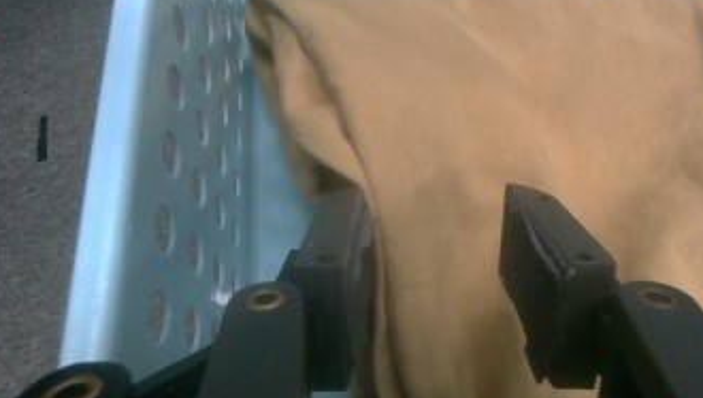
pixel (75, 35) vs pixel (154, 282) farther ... Pixel (75, 35).
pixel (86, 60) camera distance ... 1024 mm.
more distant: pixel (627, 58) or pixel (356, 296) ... Pixel (627, 58).
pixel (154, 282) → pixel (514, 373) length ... 76 mm.
